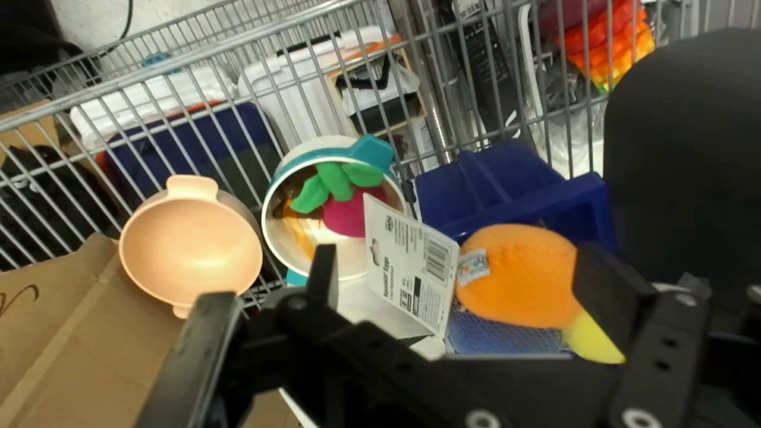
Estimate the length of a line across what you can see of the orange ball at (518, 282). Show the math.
True size: about 6.1 cm
Edge pixels: (513, 324), (527, 225)
Size in pixels = sqrt((527 - 513)^2 + (324 - 225)^2) = 100 px
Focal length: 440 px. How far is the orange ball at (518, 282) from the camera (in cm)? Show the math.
Distance = focal length * true size / size in pixels = 440 * 6.1 / 100 = 26.8 cm
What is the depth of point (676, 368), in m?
0.08
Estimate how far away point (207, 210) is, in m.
0.39
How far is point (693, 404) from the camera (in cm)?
7.3
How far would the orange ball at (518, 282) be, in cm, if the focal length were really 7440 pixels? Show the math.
Distance = focal length * true size / size in pixels = 7440 * 6.1 / 100 = 453.8 cm
